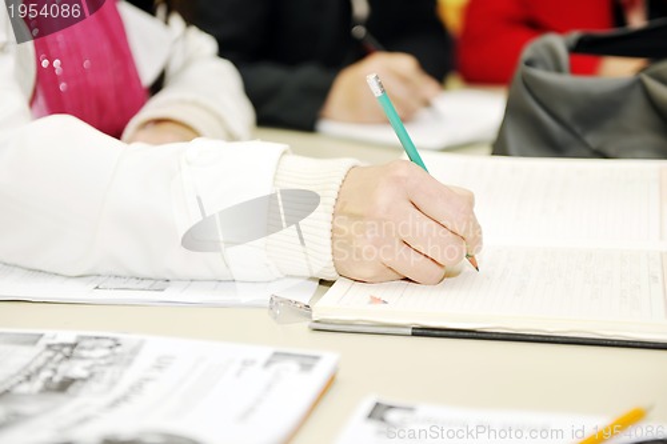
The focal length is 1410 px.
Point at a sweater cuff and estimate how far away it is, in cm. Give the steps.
Pixel: (315, 227)
Edge pixels: (302, 275), (316, 159)
Size in pixels = √((316 − 302)² + (275 − 159)²) = 117 px
Physical size ≈ 8.0 cm
Depth = focal length × physical size ÷ size in pixels = 1410 × 8.0 ÷ 117 = 96.4 cm
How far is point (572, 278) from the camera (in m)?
0.94
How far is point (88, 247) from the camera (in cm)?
98.2
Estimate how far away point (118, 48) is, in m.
1.18
